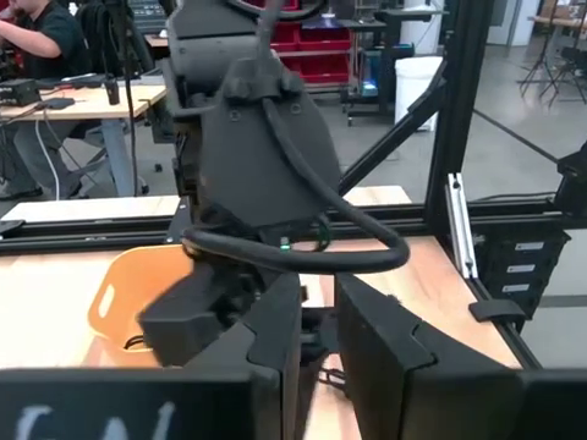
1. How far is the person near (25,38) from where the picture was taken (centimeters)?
I'd estimate 180.8 centimeters.
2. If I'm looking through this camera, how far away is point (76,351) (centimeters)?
The camera is 44.5 centimeters from point (76,351).
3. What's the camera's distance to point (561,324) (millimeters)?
Close to 1622 millimeters.
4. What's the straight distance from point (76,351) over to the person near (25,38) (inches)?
approx 77.4 inches
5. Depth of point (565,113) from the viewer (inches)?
It's 160.0 inches away.
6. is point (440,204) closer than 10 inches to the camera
no
